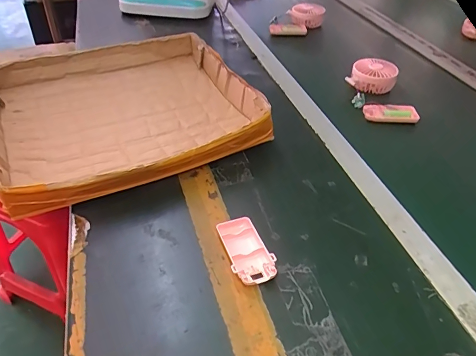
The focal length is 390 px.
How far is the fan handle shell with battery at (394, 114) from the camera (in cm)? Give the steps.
Edges: (362, 113), (419, 115)
True size ≈ 10.3 cm
Apparent size = √((419 − 362)² + (115 − 113)²) = 57 px
Depth = focal length × true size / apparent size = 390 × 10.3 / 57 = 70.5 cm
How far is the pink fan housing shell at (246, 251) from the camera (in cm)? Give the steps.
Edges: (237, 218), (261, 283)
True size ≈ 8.4 cm
Apparent size = √((261 − 237)² + (283 − 218)²) = 69 px
Depth = focal length × true size / apparent size = 390 × 8.4 / 69 = 47.5 cm
